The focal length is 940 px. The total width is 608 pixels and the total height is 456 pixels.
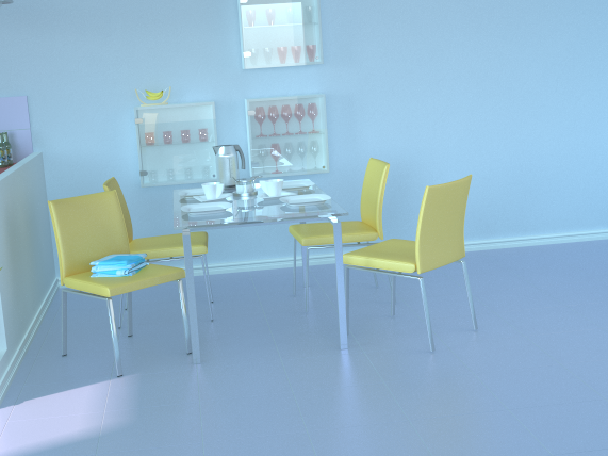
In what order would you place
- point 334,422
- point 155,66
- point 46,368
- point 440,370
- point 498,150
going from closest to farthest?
point 334,422 → point 440,370 → point 46,368 → point 155,66 → point 498,150

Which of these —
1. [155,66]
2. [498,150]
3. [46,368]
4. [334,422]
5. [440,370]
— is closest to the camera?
[334,422]

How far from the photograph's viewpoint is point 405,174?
224 inches

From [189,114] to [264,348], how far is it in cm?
171

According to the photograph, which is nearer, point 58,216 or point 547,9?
point 58,216

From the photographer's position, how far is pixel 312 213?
3989mm

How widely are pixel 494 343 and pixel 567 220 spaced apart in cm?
211

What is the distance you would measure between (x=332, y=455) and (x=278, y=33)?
9.59 ft

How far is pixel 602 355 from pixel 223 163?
211 centimetres

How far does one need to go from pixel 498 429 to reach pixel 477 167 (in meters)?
2.84

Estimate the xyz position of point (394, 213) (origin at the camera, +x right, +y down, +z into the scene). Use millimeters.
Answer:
(547, -87, 5715)

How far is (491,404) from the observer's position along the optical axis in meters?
3.34

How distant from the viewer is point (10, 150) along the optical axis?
5.16 meters

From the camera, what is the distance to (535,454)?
9.58 feet

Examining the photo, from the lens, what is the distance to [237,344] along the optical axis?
13.8 feet

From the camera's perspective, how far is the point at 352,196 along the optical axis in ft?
18.6

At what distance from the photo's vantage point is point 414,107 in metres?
5.62

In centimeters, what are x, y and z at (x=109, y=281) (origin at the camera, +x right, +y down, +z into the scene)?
(-80, 22, 389)

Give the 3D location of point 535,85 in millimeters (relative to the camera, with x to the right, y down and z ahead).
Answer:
(1390, -855, 5701)

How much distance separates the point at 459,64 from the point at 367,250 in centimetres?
189

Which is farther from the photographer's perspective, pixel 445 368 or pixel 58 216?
pixel 58 216

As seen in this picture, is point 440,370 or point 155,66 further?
point 155,66

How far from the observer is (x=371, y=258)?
4.06m
